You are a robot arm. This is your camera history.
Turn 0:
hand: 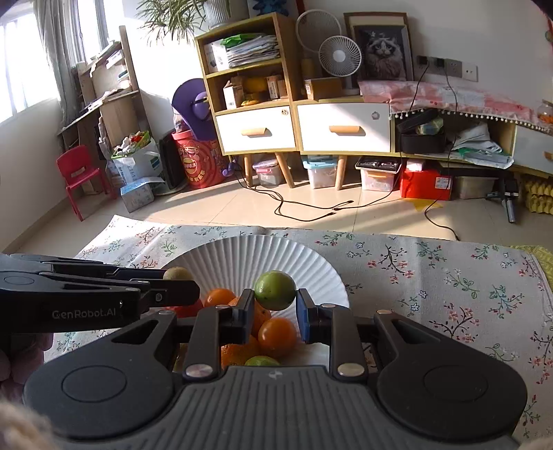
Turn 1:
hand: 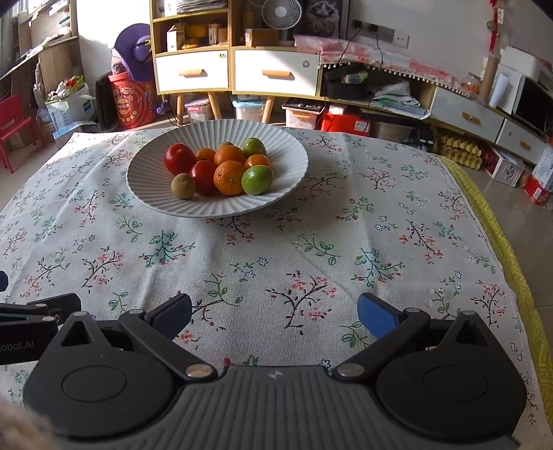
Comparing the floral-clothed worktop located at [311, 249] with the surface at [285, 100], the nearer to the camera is the floral-clothed worktop located at [311, 249].
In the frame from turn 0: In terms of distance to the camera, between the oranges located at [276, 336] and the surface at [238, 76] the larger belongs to the surface at [238, 76].
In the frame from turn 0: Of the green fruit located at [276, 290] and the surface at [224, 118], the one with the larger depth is the surface at [224, 118].
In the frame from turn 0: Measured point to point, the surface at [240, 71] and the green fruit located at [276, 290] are 1.183 metres apart.
